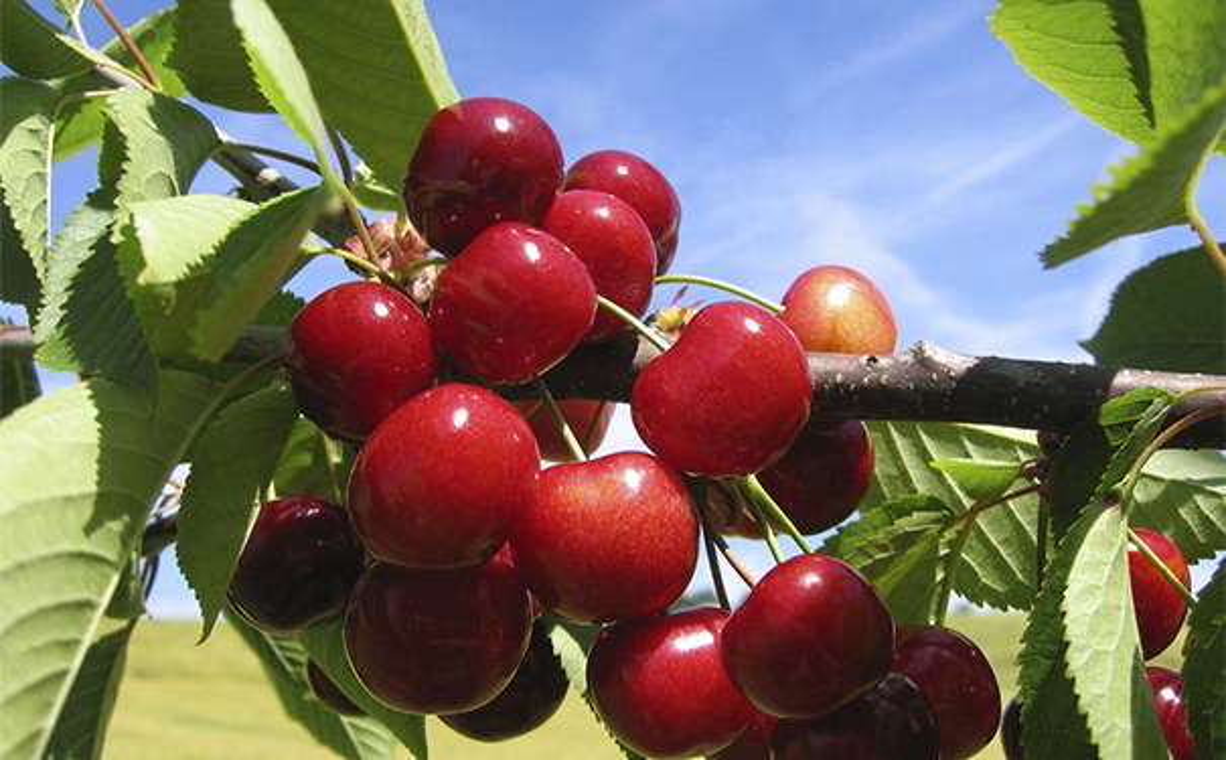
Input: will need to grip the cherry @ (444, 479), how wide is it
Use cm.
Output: Somewhere near 2.3cm.
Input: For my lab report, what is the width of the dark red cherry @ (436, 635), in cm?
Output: Maybe 2.3cm.
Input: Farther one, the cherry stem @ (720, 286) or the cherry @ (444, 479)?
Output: The cherry stem, it's more distant.
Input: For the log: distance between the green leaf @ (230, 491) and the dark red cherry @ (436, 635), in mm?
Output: roughly 39mm
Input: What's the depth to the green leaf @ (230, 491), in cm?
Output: About 19.6cm.
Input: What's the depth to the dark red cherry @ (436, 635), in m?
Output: Its depth is about 0.178m.
